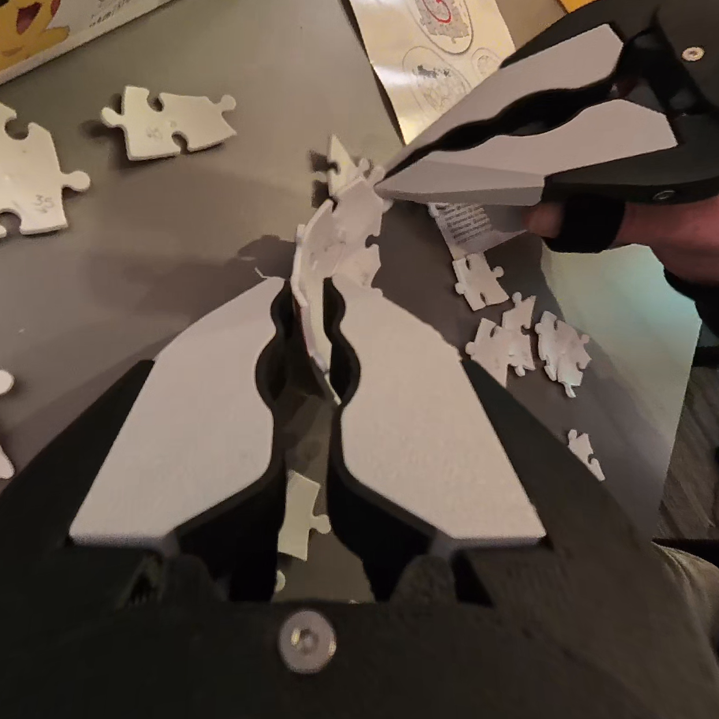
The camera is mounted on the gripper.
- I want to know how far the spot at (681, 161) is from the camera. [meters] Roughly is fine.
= 0.16
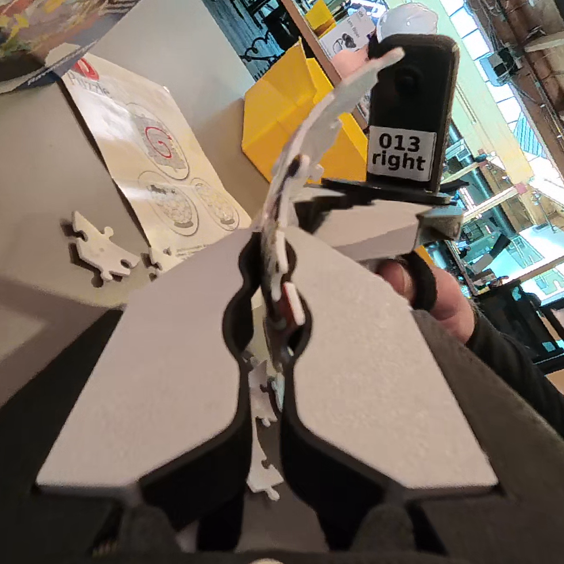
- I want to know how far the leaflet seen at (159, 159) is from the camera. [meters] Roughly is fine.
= 0.32
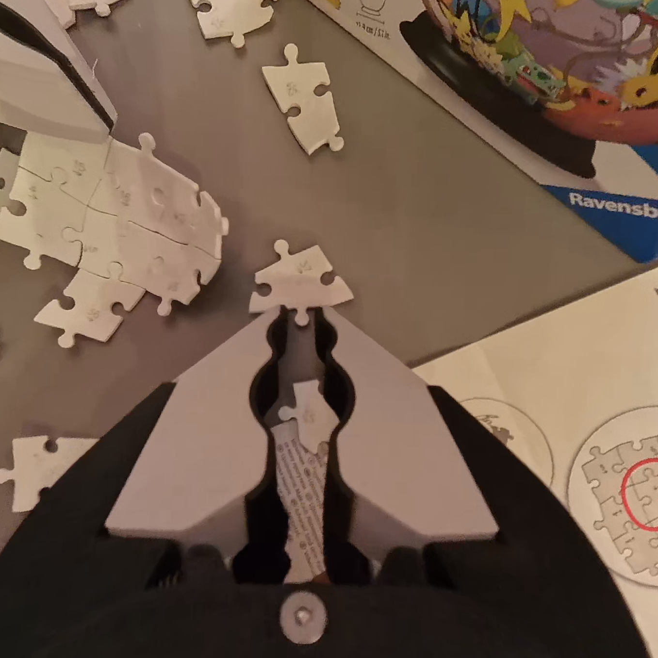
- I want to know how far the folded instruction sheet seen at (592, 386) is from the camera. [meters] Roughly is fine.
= 0.15
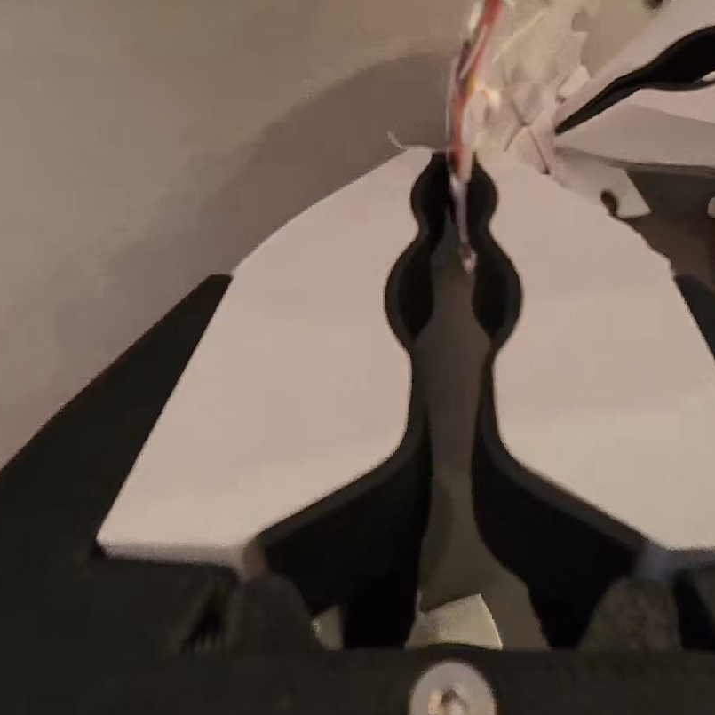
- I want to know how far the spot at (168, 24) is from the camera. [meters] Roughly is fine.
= 0.15
